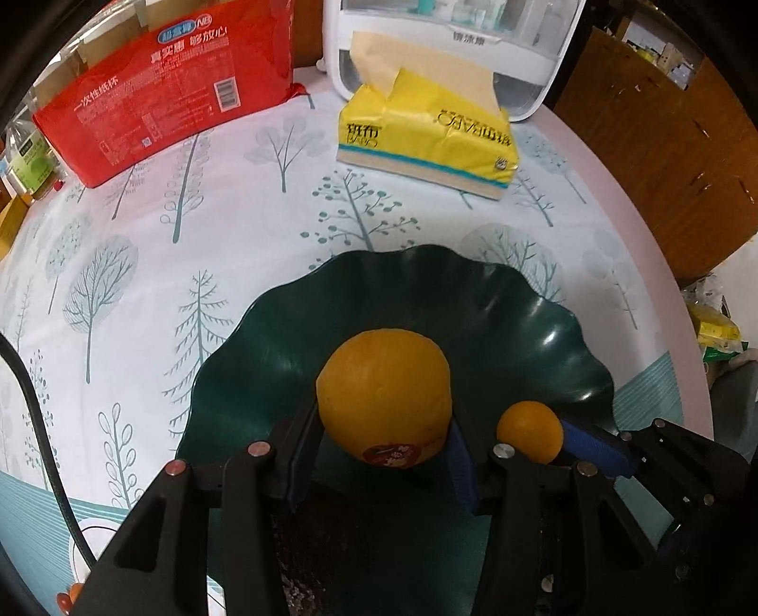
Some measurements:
Q1. If a robot cleared objects in order of distance from the camera, farthest first, would the tree-print worktop near (141,236) be cleared before the big orange near (383,393)?
a) yes
b) no
A1. a) yes

Q2. Turn the picture a quarter turn clockwise: would the tree-print worktop near (141,236) be below or above the big orange near (383,393)?
a) above
b) below
A2. a) above

Q3. Which of the big orange near (383,393) or the tree-print worktop near (141,236) could be slid left, as the camera sees it, without getting any closer to the other?
a) the big orange
b) the tree-print worktop
A3. b) the tree-print worktop

